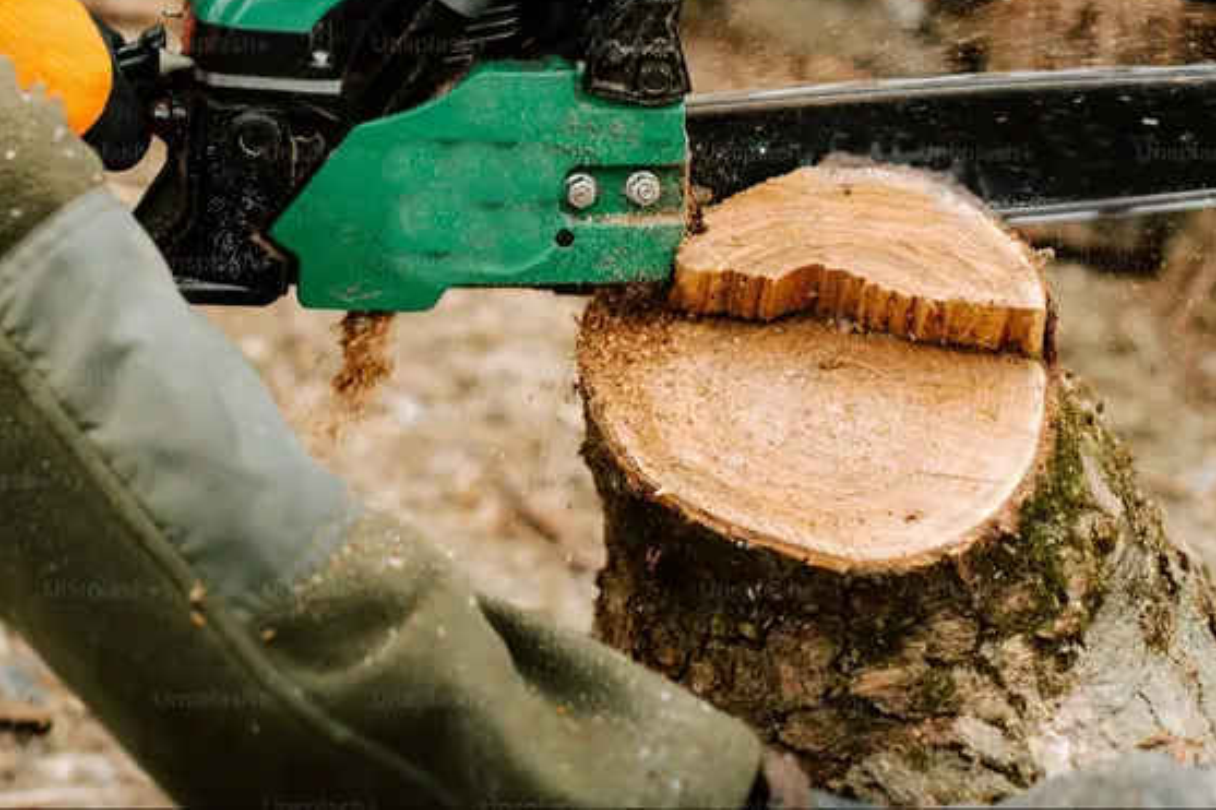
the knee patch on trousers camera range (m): 1.2
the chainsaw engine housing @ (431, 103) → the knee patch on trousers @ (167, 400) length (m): 0.4
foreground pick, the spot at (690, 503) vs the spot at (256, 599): spot at (256, 599)
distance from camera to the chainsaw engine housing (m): 1.5
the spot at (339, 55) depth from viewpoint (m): 1.5
